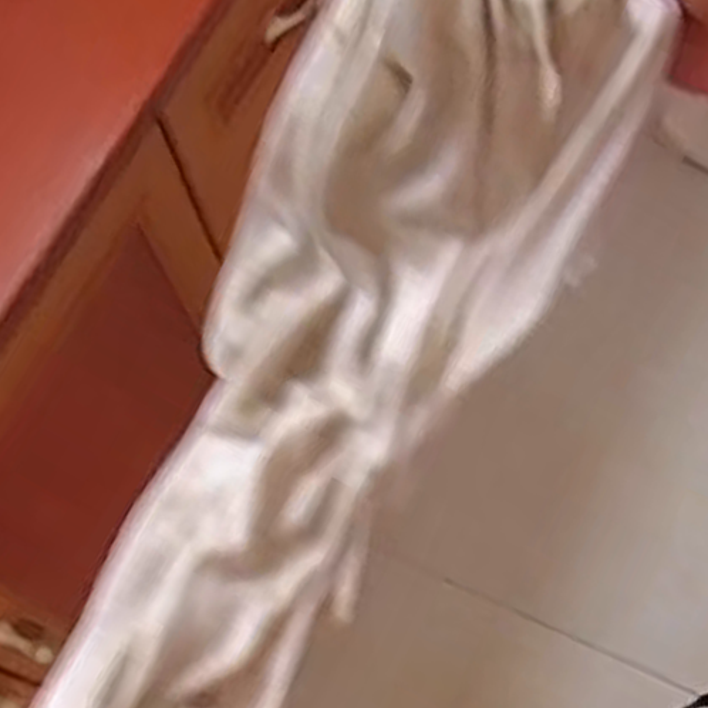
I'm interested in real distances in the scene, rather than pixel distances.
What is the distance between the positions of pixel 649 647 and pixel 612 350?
391 mm

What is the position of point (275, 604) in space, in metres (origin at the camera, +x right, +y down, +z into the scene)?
(-0.030, 0.097, 0.433)

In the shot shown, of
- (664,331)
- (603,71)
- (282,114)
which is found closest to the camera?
(603,71)

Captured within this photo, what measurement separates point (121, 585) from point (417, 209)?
17.2 centimetres

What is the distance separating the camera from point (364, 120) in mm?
399

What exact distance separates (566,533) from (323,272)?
929mm

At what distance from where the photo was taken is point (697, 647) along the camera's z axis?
4.140ft

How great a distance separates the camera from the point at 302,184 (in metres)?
0.443

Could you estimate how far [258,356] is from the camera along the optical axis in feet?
1.516

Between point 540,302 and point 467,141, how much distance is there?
6.1 centimetres

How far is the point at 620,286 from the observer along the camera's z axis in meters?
1.437

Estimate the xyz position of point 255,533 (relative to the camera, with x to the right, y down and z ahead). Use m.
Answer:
(-0.038, 0.070, 0.441)

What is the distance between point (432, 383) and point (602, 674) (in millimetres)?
930

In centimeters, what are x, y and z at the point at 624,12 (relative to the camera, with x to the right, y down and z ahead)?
(8.5, -10.7, 36.2)

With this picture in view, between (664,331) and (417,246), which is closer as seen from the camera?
(417,246)

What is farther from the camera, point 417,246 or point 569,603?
point 569,603

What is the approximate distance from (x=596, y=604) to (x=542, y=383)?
0.274m

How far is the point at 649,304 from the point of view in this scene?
1.436m

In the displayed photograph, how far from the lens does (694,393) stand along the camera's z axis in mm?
1428

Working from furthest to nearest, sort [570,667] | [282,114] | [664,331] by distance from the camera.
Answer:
[664,331] → [570,667] → [282,114]

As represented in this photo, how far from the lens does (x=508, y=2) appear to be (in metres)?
0.362

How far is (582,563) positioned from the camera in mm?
1307

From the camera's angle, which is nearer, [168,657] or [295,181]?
[168,657]
